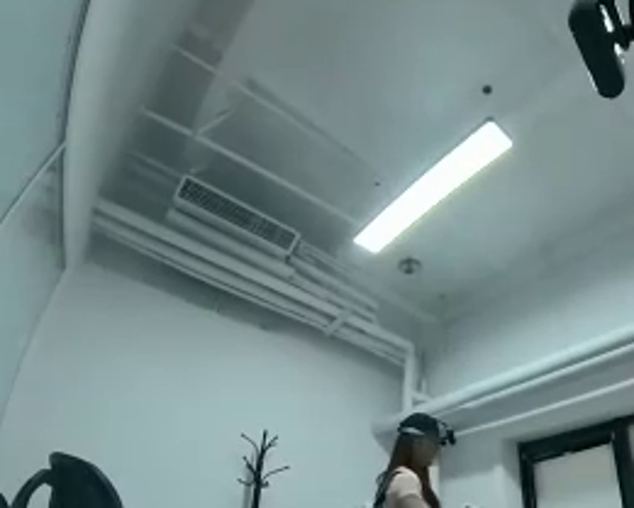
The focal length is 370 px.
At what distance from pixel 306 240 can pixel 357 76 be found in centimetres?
148.3

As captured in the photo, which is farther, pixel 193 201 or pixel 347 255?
pixel 347 255

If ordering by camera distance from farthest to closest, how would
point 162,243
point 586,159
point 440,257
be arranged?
point 440,257 → point 162,243 → point 586,159

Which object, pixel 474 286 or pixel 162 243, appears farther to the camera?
pixel 474 286

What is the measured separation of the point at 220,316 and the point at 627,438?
3287 millimetres

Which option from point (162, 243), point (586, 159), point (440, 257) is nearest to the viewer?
point (586, 159)

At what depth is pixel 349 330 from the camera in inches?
129.56

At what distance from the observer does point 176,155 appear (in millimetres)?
3028

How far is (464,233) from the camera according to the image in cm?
292.4

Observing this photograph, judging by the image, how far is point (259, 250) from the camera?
2941 millimetres

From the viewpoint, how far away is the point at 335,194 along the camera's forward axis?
9.946 feet

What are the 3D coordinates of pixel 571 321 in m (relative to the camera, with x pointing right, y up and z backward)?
(1.836, -0.430, -2.254)

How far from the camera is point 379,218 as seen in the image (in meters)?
2.35

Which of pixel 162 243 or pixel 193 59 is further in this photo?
pixel 162 243

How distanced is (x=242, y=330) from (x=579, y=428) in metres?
2.83

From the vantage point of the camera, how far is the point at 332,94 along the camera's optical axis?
2473 millimetres

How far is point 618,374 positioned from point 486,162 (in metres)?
1.62

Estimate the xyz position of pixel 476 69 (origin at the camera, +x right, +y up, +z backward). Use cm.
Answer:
(84.6, 115.5, -208.4)

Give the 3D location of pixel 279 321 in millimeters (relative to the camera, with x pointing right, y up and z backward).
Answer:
(-341, -571, -3390)

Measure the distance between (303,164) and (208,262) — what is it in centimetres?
96.4

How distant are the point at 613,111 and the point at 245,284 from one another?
2840 mm

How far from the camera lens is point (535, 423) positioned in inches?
87.23

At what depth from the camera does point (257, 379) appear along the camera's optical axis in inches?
117.45
